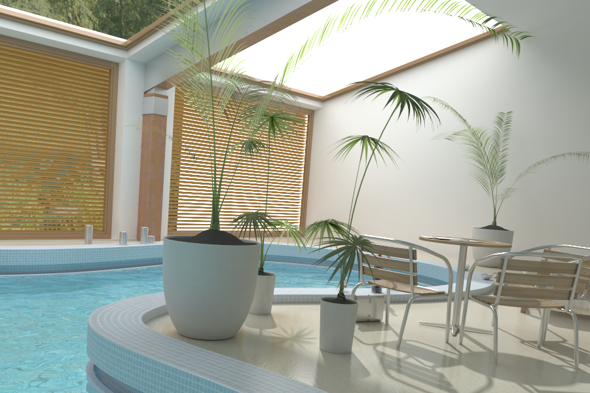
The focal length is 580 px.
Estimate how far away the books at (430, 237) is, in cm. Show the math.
Opposite edges: (418, 237), (444, 238)
Actual size ≈ 20.9 cm
Size in pixels = sqrt((444 - 418)^2 + (238 - 237)^2) = 26 px
Distance = focal length * actual size / size in pixels = 580 * 20.9 / 26 = 466.2 cm
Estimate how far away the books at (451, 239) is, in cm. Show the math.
Opposite edges: (433, 238), (469, 240)
Actual size ≈ 28.4 cm
Size in pixels = sqrt((469 - 433)^2 + (240 - 238)^2) = 36 px
Distance = focal length * actual size / size in pixels = 580 * 28.4 / 36 = 457.6 cm
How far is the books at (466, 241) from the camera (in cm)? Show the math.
Opposite edges: (448, 240), (485, 240)
Actual size ≈ 28.6 cm
Size in pixels = 485 - 448 = 37 px
Distance = focal length * actual size / size in pixels = 580 * 28.6 / 37 = 448.3 cm
